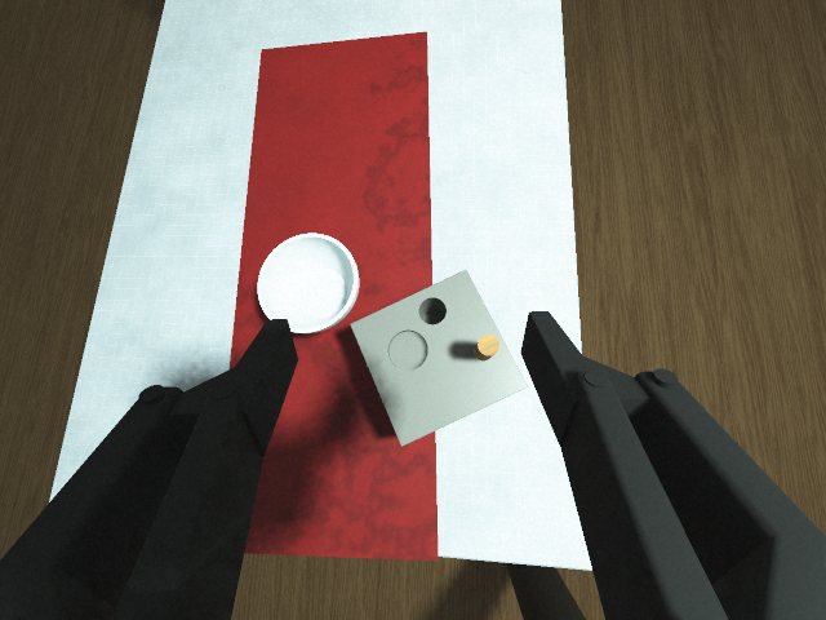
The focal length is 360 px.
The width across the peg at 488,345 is 14mm.
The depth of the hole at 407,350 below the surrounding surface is 6mm.
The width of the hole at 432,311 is 22mm.
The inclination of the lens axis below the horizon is 76°.
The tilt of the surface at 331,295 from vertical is 90°.
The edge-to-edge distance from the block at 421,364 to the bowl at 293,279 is 15mm.
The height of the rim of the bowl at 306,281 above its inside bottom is 39mm.
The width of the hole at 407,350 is 32mm.
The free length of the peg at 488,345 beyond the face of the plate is 43mm.
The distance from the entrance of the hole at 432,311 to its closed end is 42mm.
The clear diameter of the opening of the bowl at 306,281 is 86mm.
